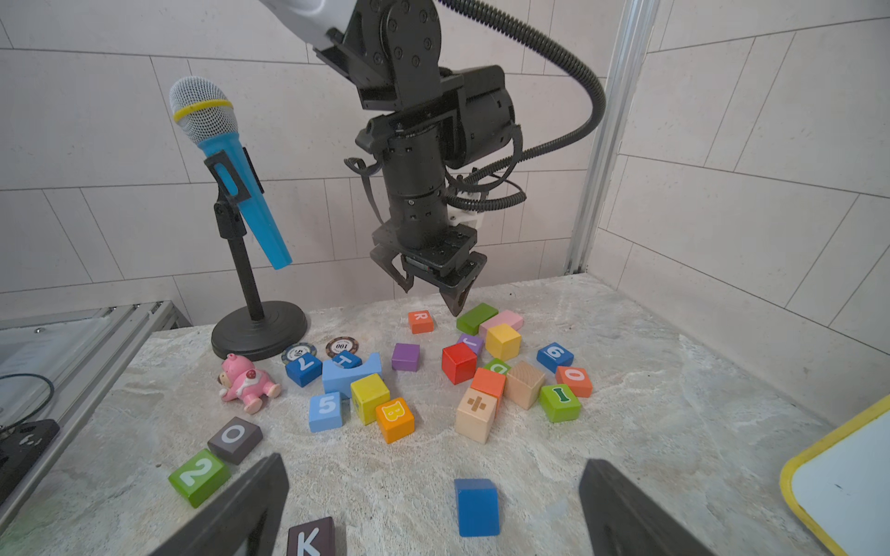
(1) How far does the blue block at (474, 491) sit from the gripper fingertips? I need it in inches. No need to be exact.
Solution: 7 inches
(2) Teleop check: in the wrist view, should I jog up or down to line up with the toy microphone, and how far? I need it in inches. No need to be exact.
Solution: 4 inches up
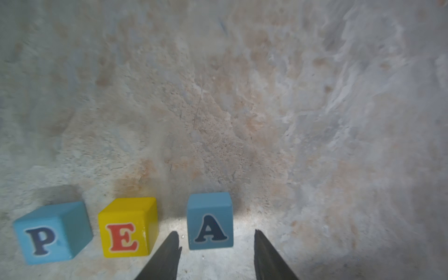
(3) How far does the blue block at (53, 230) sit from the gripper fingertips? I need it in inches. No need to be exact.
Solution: 4 inches
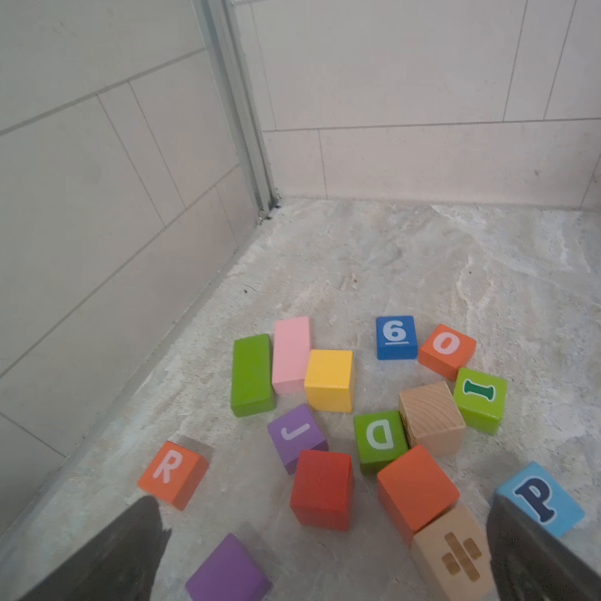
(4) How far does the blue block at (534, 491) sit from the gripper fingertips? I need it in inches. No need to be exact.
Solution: 5 inches
